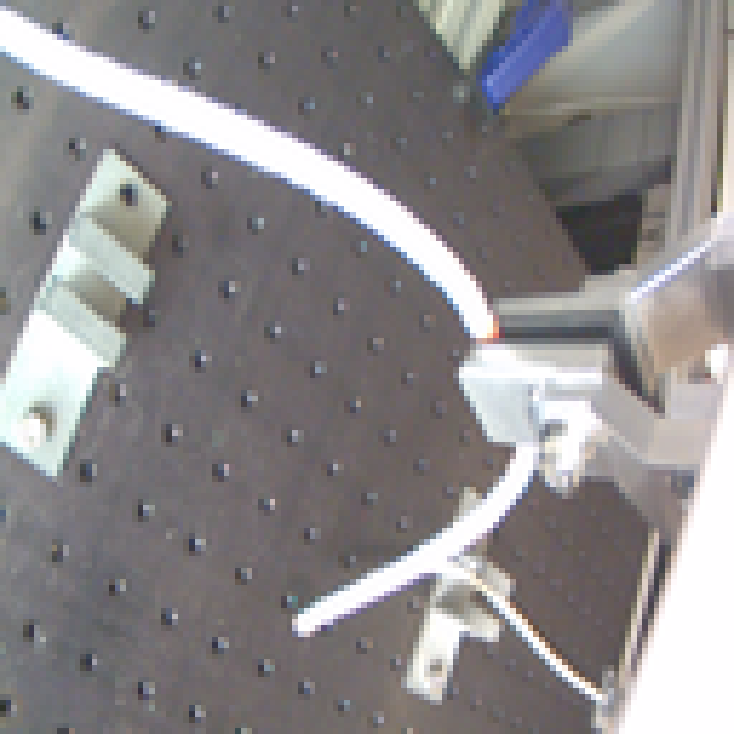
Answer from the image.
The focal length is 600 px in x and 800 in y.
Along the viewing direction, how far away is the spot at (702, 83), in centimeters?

61.6 centimeters

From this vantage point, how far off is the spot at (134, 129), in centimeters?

21.3 centimeters

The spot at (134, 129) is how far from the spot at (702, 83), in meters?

0.663 meters

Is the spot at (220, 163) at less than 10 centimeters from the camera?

No

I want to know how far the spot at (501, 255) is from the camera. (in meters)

0.346 meters

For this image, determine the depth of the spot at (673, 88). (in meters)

0.848 meters

